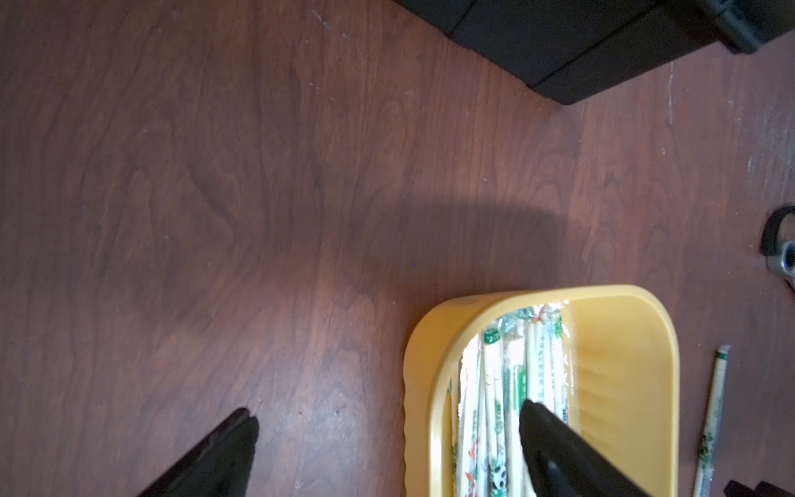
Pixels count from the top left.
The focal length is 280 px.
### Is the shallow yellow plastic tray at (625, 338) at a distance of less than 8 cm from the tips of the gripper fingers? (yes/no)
No

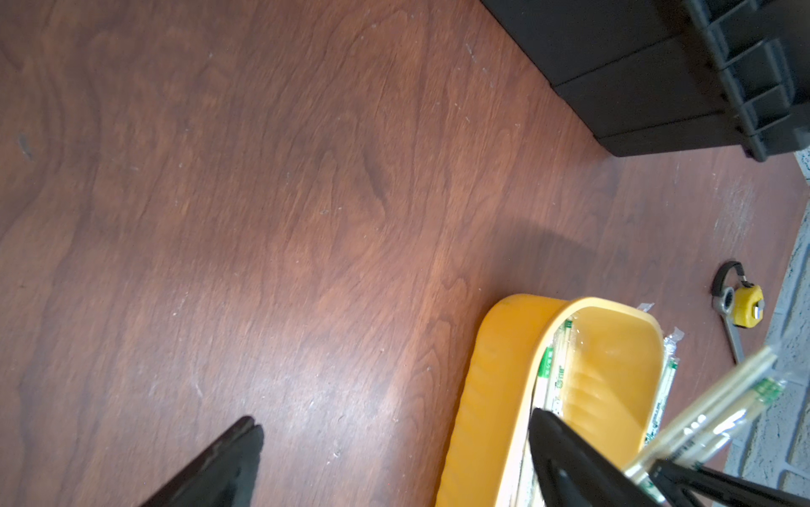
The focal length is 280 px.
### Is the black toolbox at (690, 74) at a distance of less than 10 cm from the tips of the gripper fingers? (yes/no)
No

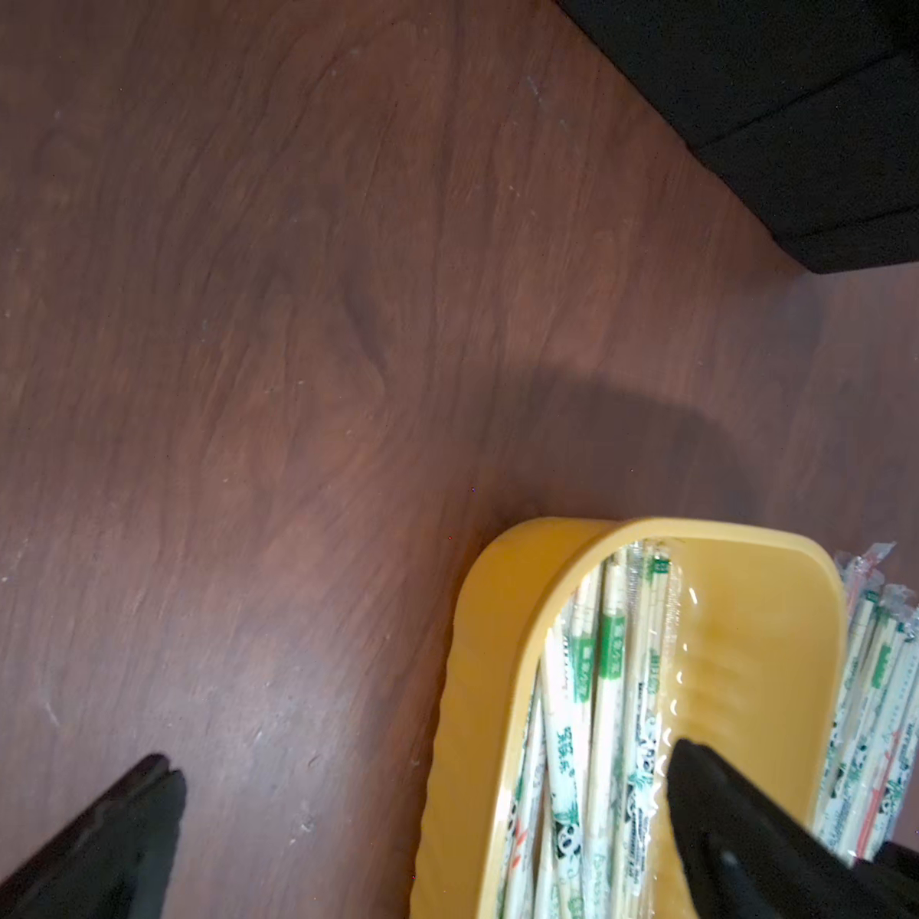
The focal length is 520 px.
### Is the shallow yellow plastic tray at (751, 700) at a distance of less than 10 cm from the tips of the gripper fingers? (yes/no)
No

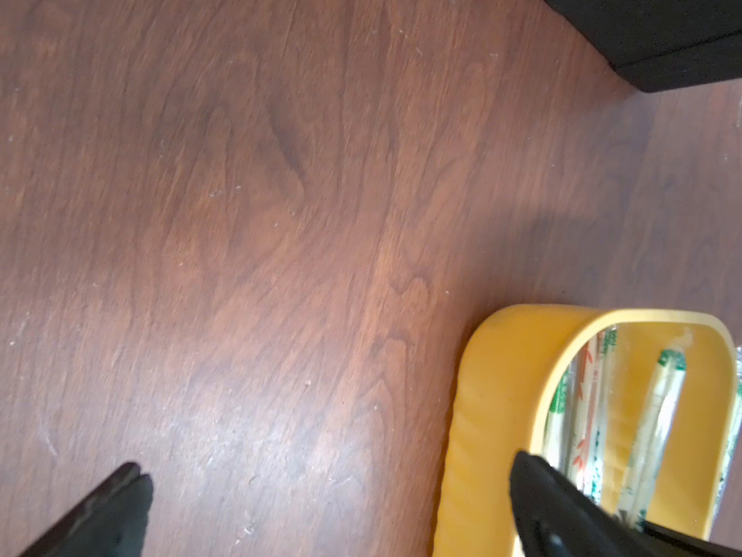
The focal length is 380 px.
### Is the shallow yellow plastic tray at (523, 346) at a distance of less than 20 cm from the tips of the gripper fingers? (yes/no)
Yes

